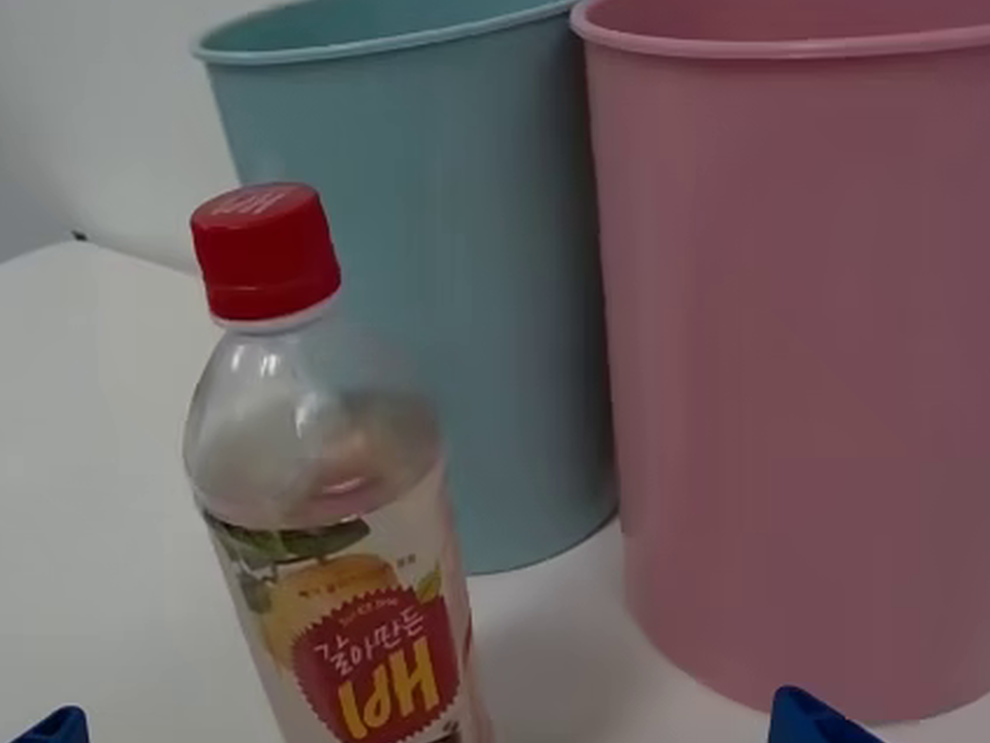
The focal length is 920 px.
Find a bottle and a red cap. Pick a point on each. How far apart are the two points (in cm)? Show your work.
Bottle: pixel (323, 491), depth: about 21.4 cm
Red cap: pixel (258, 253), depth: about 19.6 cm
Difference across the image: about 5.3 cm
Depth difference = 21.4 - 19.6 = 1.8 cm
Total distance = sqrt(difference across the image^2 + depth difference^2) = sqrt(5.3^2 + 1.8^2) = 5.6 cm
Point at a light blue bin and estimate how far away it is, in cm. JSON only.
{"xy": [451, 155], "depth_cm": 29.6}
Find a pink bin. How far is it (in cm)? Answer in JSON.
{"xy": [797, 211], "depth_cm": 21.8}
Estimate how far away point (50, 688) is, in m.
0.39
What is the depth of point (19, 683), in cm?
39.1
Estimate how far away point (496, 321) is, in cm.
33.5
